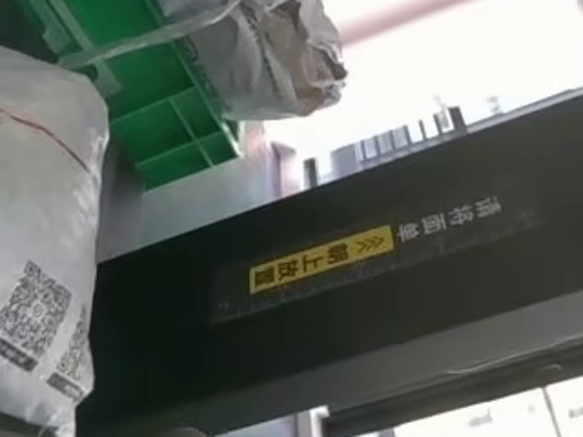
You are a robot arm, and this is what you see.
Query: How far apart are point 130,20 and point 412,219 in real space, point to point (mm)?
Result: 294 mm.
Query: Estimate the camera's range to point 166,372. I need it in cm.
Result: 46 cm.
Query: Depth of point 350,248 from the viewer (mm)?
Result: 468 mm.
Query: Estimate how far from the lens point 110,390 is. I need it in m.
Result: 0.47 m.
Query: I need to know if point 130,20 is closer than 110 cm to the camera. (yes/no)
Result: Yes.
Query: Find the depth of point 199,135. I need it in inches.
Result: 27 in.
